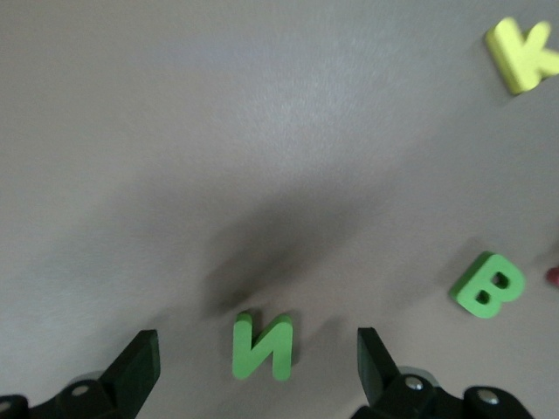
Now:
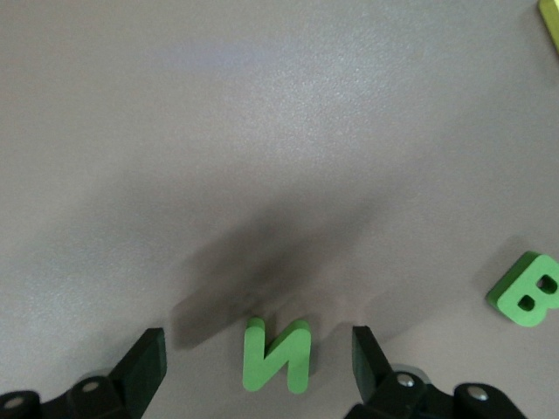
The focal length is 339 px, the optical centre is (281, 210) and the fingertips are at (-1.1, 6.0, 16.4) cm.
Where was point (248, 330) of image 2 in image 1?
[237, 325]
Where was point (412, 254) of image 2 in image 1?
[382, 255]
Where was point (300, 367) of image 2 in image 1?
[284, 357]
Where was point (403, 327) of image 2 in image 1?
[376, 321]
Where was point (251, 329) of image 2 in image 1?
[240, 323]
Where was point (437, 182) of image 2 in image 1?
[402, 191]
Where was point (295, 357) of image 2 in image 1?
[279, 348]
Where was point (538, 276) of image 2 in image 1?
[492, 273]
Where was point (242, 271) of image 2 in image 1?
[236, 270]
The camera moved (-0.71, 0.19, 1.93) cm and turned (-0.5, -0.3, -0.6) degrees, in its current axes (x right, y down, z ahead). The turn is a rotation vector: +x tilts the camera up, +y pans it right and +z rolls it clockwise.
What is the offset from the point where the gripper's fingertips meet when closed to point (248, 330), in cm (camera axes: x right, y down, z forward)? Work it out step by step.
Same point in image 1: (237, 325)
Lens distortion: small
With the camera's turn undone = (237, 325) rotated by (0.5, 0.3, 0.6) degrees = (238, 321)
Disparity in x = 238 − 248 = -10 px
Pixels from centre = 238 − 281 = -43 px
Depth = (focal length × move right − pixels from centre × move ahead) / disparity = (339 × (-0.71) − (-43) × 1.93) / (-10) = (-240.69 − (-82.99)) / (-10) = -157.7 / (-10) = 15.8 cm
Right of the camera = (x − centre x) × depth / focal length = (248 − 281) × 15.8 / 339 = -1.5 cm
Down from the camera = (y − centre y) × depth / focal length = (330 − 210) × 15.8 / 339 = 5.6 cm
Offset = (right, down, depth) − fingertips = (-1.5, 5.6, 15.8) − (-1.1, 6.0, 16.4) = (-0.4, -0.4, -0.6) cm
Between the fingers? yes
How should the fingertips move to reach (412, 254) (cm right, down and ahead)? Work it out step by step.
Same point in image 1: (382, 255)
Lens distortion: small
With the camera's turn undone = (382, 255) rotated by (0.5, 0.3, 0.6) degrees = (383, 253)
Disparity in x = 383 − 412 = -29 px
Pixels from centre = 383 − 281 = 102 px
Depth = (focal length × move right − pixels from centre × move ahead) / disparity = (339 × (-0.71) − 102 × 1.93) / (-29) = (-240.69 − 196.86) / (-29) = -437.55 / (-29) = 15.1 cm
Right of the camera = (x − centre x) × depth / focal length = (412 − 281) × 15.1 / 339 = 5.8 cm
Down from the camera = (y − centre y) × depth / focal length = (254 − 210) × 15.1 / 339 = 2.0 cm
Offset = (right, down, depth) − fingertips = (5.8, 2.0, 15.1) − (-1.1, 6.0, 16.4) = (6.9, -4.0, -1.3) cm
Between the fingers? no
